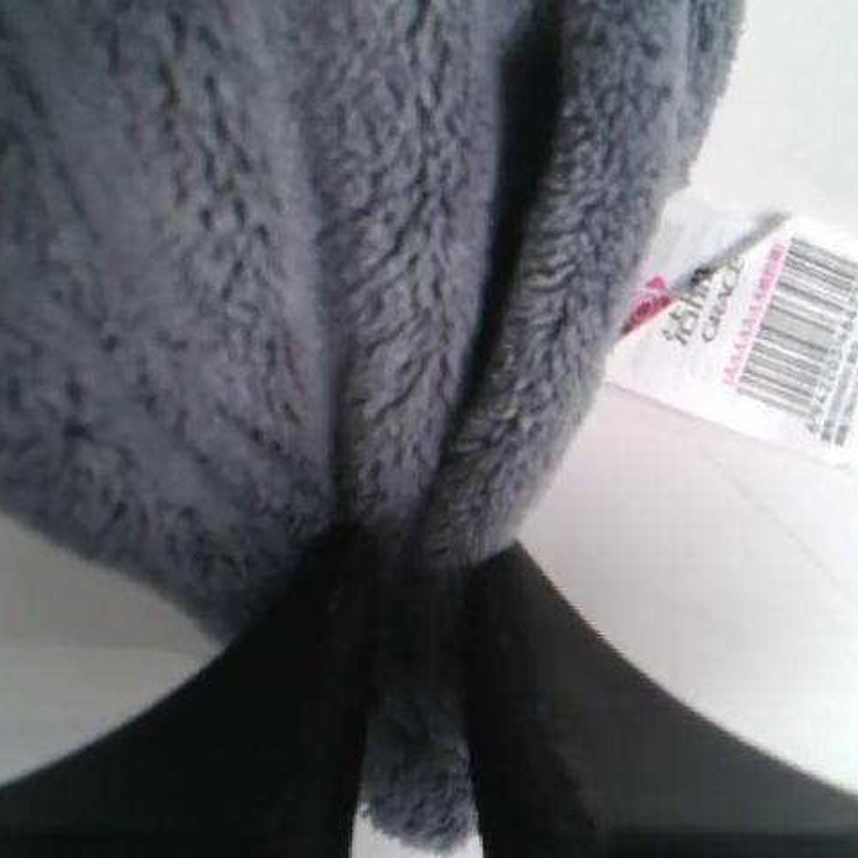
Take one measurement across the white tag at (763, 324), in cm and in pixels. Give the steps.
Actual size ≈ 3.0 cm
Endpoints: (726, 427), (802, 218)
Size in pixels = √((802 − 726)² + (427 − 218)²) = 222 px
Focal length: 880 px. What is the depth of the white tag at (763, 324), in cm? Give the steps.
Depth = focal length × actual size ÷ size in pixels = 880 × 3.0 ÷ 222 = 11.9 cm
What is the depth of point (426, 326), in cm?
10.9
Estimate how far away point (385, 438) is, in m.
0.110
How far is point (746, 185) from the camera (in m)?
0.120
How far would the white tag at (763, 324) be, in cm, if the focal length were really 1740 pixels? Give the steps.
Depth = focal length × actual size ÷ size in pixels = 1740 × 3.0 ÷ 222 = 23.5 cm
